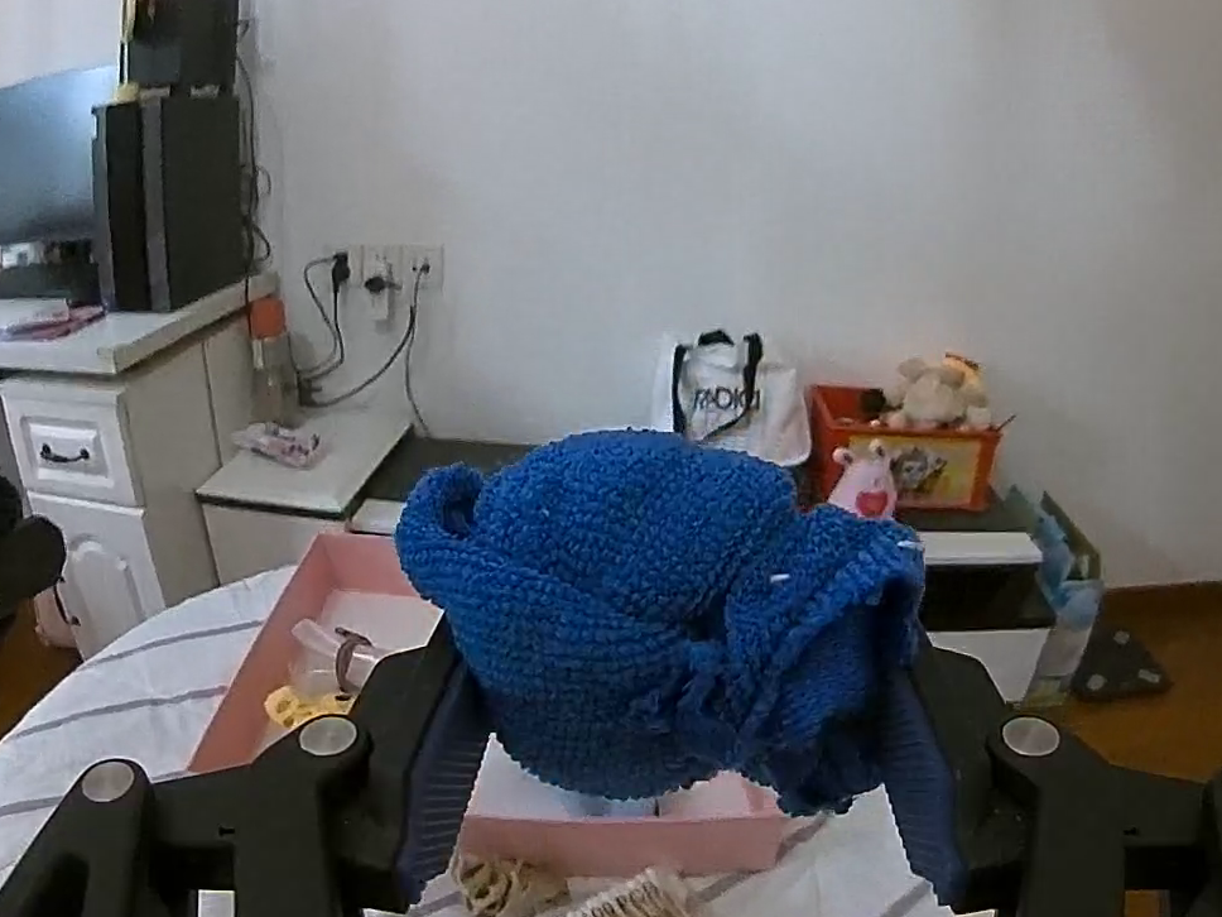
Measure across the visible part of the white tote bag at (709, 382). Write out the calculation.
True span ≈ 28.7 cm
Opposite edges: (657, 367), (806, 410)
Span in pixels = √((806 - 657)² + (410 - 367)²) = 155 px
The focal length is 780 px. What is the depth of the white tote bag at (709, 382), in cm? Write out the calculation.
Depth = focal length × true span / span in pixels = 780 × 28.7 / 155 = 144.4 cm
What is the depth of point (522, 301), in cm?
147.7
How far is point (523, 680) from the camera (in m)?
0.09
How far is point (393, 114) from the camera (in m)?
1.36
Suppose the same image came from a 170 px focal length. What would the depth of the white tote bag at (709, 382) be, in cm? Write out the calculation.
Depth = focal length × true span / span in pixels = 170 × 28.7 / 155 = 31.5 cm
